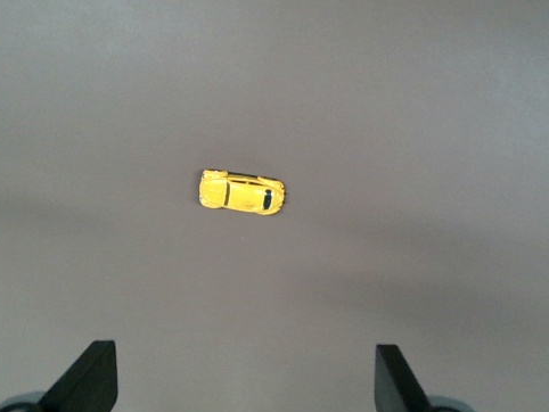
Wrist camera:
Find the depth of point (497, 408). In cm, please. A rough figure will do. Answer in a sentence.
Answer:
I'd say 64 centimetres.
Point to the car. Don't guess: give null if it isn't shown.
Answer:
(243, 192)
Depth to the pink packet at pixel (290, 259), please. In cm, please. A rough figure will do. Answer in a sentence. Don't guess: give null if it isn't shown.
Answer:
null
